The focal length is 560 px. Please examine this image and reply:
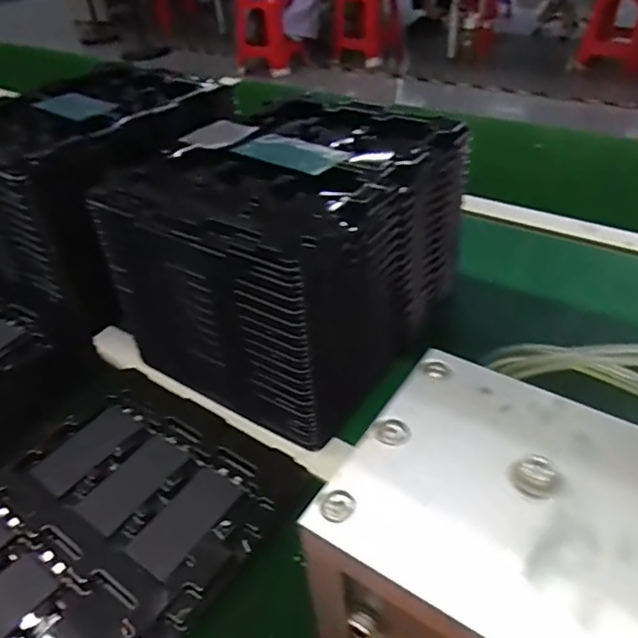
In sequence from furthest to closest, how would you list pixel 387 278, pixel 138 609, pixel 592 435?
pixel 387 278, pixel 138 609, pixel 592 435

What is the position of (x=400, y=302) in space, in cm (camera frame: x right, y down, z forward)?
(7.5, -1.5, 52.0)

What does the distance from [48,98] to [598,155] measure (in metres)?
0.716

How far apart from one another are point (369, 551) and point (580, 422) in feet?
0.247

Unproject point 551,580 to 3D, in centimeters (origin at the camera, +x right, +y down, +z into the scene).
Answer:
(5.5, 6.2, 13.3)

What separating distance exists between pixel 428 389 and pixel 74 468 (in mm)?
364

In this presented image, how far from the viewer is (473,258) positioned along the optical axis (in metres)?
0.621

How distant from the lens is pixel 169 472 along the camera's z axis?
439mm

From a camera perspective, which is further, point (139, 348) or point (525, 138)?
point (525, 138)

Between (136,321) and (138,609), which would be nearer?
(138,609)

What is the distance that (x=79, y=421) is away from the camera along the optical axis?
482 millimetres

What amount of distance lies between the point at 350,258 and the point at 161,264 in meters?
0.152

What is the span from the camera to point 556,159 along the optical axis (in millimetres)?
761

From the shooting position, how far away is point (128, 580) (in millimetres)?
378

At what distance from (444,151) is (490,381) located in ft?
1.159

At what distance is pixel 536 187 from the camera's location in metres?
0.742

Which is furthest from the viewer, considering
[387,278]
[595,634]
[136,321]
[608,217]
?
[608,217]

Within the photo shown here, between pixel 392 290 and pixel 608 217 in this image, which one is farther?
pixel 608 217

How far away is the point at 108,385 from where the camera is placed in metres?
0.510

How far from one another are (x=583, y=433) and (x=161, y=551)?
1.044 ft

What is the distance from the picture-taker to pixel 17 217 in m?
0.529

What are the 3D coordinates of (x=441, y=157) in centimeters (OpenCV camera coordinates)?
(10.5, -13.9, 48.5)

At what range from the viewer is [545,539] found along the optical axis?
0.461ft
